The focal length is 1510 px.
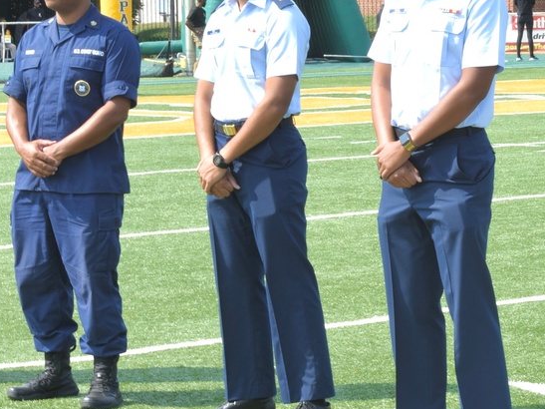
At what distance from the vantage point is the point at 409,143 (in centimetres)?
528

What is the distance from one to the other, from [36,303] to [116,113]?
0.93 meters

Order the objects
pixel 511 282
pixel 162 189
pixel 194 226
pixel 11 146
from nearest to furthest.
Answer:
pixel 511 282 < pixel 194 226 < pixel 162 189 < pixel 11 146

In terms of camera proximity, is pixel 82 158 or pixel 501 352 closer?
pixel 501 352

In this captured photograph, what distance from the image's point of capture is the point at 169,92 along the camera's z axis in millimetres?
26608

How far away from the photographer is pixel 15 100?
22.4 feet

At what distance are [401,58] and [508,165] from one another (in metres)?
9.57

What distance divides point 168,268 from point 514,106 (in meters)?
12.5

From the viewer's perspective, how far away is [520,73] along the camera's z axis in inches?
1183

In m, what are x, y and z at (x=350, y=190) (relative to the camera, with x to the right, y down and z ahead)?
(0.69, -0.13, 13.30)

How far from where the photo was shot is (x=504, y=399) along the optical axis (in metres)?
5.32

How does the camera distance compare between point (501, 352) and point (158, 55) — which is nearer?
point (501, 352)

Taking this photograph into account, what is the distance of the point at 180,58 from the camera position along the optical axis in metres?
32.6

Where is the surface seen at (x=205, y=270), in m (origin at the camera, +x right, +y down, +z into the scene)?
(-0.43, 0.43, 9.79)

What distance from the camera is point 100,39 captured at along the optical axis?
6.60 metres

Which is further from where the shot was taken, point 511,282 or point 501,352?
point 511,282

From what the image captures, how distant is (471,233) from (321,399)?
1.16m

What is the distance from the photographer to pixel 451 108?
5.18 meters

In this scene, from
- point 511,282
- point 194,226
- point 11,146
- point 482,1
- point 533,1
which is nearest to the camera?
point 482,1

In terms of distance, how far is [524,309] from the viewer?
326 inches

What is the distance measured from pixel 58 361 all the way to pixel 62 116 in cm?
109

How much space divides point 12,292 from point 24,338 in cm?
125

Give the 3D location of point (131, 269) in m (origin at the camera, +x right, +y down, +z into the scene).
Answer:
(-0.92, 0.43, 9.92)
